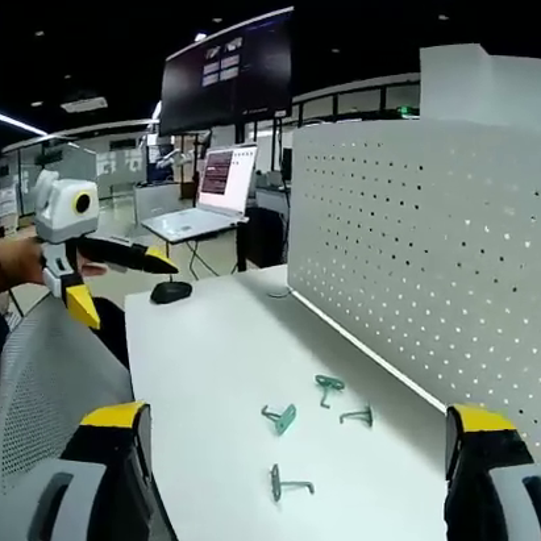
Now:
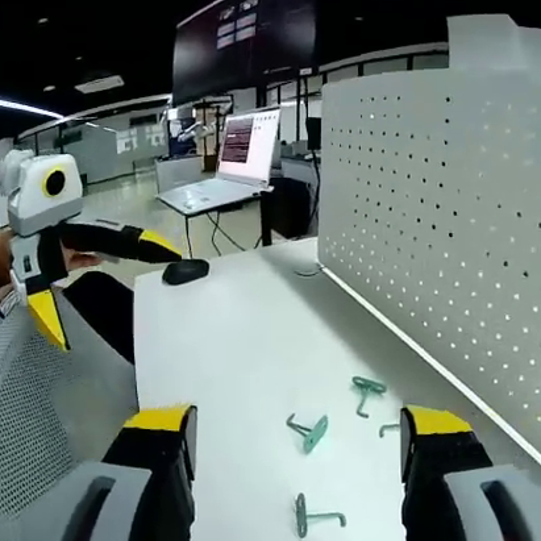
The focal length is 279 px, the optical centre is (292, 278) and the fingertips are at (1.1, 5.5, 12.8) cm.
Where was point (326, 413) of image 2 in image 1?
[293, 404]
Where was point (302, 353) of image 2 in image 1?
[272, 360]
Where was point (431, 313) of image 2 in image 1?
[393, 331]
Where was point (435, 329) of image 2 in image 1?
[397, 344]
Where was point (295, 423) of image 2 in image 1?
[269, 412]
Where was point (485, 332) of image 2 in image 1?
[440, 344]
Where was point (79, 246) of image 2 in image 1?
[93, 257]
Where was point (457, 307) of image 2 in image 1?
[415, 324]
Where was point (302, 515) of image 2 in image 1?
[276, 482]
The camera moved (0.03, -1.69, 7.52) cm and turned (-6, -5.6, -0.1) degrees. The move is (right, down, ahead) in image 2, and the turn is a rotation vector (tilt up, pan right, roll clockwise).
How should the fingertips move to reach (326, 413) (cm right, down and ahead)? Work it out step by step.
Match in image 1: (293, 404)
Lens distortion: noticeable, but triangulation still works here
Without the rotation = (293, 404) rotated by (6, 5.6, 0.1) degrees = (320, 371)
Parallax in y = 371 - 413 = -42 px
Pixels from centre = 371 - 278 = 93 px
Depth = (focal length * move down - pixels from centre * move ahead) / parallax = (279 * (-1.69) - 93 * 7.52) / (-42) = (-471.51 - 699.36) / (-42) = -1170.87 / (-42) = 27.9 cm
Right of the camera: about 3.7 cm
Down from the camera: about 14.9 cm
From the fingertips = (right, down, depth) - fingertips = (3.7, 14.9, 27.9) - (1.1, 5.5, 12.8) = (2.6, 9.4, 15.1) cm
Would closing now pinch that exact spot? no
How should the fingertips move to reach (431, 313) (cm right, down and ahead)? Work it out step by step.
Match in image 1: (393, 331)
Lens distortion: too large to triangulate
Depth: about 33.3 cm
Right of the camera: about 18.1 cm
Down from the camera: about 4.7 cm
From the fingertips = (right, down, depth) - fingertips = (18.1, 4.7, 33.3) - (1.1, 5.5, 12.8) = (17.0, -0.8, 20.5) cm
Would closing now pinch that exact spot? no
